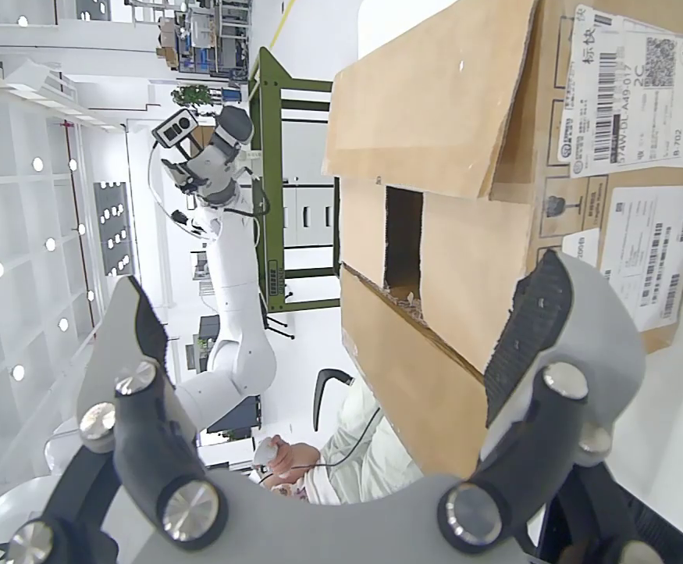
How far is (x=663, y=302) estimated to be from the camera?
0.25 metres

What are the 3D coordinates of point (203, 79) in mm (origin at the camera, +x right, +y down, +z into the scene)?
(-1947, -2797, 4897)

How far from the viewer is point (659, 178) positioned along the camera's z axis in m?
0.21

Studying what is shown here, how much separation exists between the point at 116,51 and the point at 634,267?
6248 mm

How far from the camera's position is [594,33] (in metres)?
0.17

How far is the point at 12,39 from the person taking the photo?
4.21 metres

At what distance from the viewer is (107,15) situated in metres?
5.22

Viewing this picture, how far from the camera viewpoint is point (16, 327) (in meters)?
4.90

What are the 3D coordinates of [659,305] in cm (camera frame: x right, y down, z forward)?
(22.2, 1.7, 24.7)

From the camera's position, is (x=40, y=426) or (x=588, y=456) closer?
(x=588, y=456)

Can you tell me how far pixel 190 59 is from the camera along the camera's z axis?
4798mm

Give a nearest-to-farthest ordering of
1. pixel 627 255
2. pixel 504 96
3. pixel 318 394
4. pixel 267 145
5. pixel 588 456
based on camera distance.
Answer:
pixel 588 456 < pixel 504 96 < pixel 627 255 < pixel 267 145 < pixel 318 394

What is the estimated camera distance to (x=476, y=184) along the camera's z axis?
0.629 ft

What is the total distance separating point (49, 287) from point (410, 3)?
22.549ft

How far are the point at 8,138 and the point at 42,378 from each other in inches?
136.32

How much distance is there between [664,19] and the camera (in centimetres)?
17.6

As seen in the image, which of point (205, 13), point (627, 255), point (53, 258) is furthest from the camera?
point (53, 258)

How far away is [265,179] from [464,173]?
823 millimetres

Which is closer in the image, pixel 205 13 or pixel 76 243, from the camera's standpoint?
pixel 205 13

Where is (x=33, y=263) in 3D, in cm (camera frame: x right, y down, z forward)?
(-455.2, -26.0, 530.3)

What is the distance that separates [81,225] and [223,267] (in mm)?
7209

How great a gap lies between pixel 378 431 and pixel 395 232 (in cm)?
69.4

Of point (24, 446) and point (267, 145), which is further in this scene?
point (24, 446)
